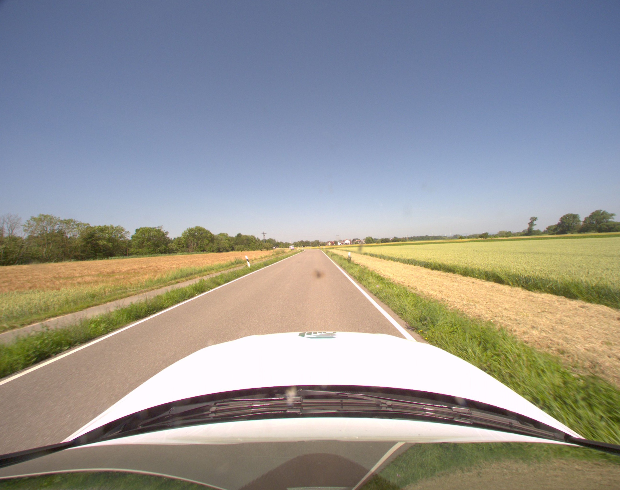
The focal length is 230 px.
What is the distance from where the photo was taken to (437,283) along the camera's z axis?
1026cm

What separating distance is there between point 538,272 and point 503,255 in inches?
542

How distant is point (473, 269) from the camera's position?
12085mm

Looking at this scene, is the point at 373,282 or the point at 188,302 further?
the point at 373,282

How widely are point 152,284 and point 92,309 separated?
5040mm

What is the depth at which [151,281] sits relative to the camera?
13286 millimetres

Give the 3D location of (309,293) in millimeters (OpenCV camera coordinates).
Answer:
(-156, 1559, 7381)

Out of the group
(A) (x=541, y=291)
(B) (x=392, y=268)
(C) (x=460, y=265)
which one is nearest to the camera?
(A) (x=541, y=291)

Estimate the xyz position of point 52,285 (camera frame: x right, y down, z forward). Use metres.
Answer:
(-16.92, 2.65, 14.99)

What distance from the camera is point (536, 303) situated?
7.05 m

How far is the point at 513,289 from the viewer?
8.77m

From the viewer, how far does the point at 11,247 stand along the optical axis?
65.7m

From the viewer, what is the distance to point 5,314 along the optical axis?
276 inches

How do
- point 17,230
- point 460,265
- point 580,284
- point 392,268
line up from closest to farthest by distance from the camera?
point 580,284 < point 460,265 < point 392,268 < point 17,230

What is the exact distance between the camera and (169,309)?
6339 mm

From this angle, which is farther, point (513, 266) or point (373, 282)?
point (513, 266)

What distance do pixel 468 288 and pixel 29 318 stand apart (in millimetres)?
14916

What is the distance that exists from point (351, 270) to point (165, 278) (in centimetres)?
1119

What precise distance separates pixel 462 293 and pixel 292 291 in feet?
19.5

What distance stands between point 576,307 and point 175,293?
11990 mm

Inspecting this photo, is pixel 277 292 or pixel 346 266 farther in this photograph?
pixel 346 266

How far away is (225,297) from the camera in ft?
24.2

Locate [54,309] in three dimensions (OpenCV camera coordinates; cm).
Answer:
(-900, 226, 803)
